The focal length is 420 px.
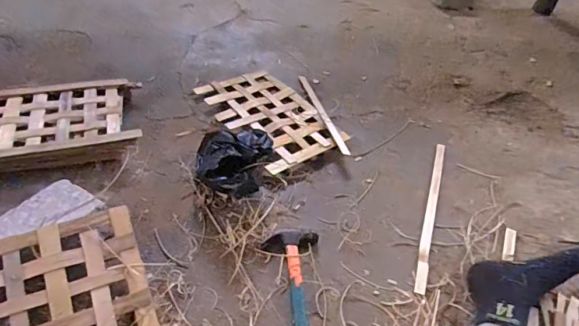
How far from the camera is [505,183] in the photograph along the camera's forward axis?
3.109 feet

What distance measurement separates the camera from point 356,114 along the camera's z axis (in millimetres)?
1066

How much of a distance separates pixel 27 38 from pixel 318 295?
3.574ft

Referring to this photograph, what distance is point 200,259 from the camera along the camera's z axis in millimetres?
748

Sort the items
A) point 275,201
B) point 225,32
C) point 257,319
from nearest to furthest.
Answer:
point 257,319 → point 275,201 → point 225,32

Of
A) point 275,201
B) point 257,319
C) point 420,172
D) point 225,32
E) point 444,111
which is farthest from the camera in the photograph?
point 225,32

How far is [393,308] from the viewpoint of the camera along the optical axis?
0.712 metres

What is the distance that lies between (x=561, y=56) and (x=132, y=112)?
1.303 metres

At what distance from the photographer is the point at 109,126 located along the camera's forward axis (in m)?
0.886

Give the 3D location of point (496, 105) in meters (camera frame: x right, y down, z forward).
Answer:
(0.573, -0.159, 1.166)

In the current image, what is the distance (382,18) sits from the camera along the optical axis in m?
1.459

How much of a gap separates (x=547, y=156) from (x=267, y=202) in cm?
71.0

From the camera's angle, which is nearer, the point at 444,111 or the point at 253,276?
the point at 253,276

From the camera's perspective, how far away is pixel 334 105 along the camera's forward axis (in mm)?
1067

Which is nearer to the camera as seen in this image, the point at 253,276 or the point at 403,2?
the point at 253,276

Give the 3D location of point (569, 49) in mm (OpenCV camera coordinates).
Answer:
(929, -375, 1395)

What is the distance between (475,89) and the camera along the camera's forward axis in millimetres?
1207

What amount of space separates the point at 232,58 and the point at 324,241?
2.110ft

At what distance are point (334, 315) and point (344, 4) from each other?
1145mm

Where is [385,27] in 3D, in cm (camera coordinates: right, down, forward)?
(32.5, -45.6, 141.8)

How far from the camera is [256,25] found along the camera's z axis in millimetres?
1325

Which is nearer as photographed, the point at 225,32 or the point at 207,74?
the point at 207,74

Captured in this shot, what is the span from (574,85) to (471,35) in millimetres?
346
